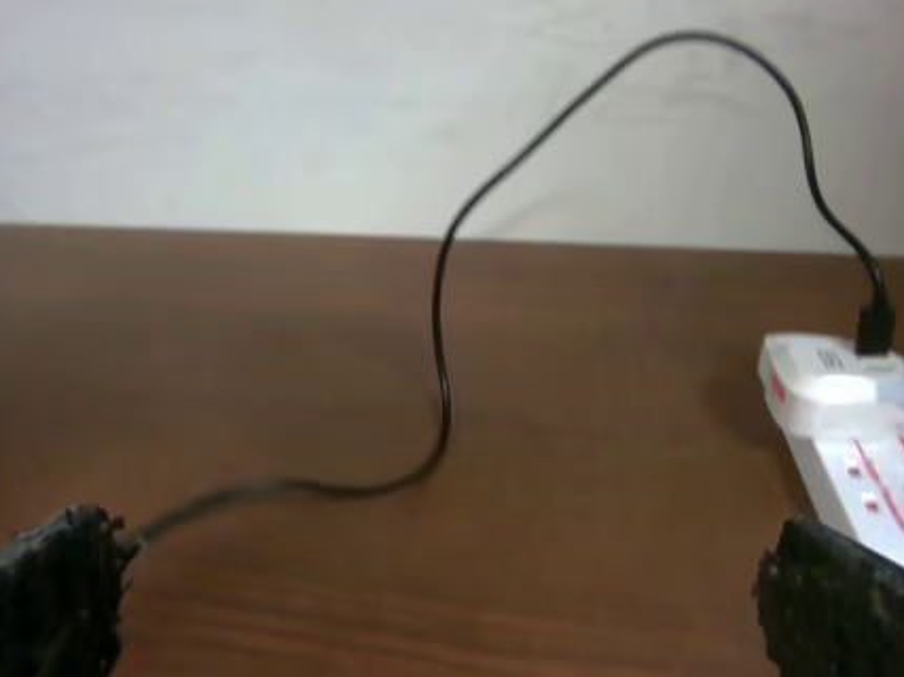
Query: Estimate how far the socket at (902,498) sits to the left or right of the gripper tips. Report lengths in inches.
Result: Roughly 7.7 inches right for the socket at (902,498).
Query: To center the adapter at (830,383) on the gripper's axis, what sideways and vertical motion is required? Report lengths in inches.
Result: Move the gripper 7.3 inches right and 4.2 inches down.
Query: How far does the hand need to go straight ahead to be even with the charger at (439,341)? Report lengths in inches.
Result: About 13.7 inches, forward only.
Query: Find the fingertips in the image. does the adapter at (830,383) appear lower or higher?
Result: In the image, the adapter at (830,383) appears higher than the fingertips.
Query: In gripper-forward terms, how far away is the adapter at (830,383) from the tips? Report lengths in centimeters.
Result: Approximately 21.5 centimeters.
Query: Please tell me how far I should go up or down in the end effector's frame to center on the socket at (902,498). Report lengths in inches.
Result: The up/down move of the end effector in its own frame that lines it up with the socket at (902,498) is 5.2 inches down.
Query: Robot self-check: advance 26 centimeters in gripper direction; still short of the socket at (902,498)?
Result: no
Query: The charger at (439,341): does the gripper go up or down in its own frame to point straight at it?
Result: To aim directly at the charger at (439,341), the end effector must shift, in its own frame, down.
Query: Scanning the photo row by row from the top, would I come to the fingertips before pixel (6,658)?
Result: Yes.
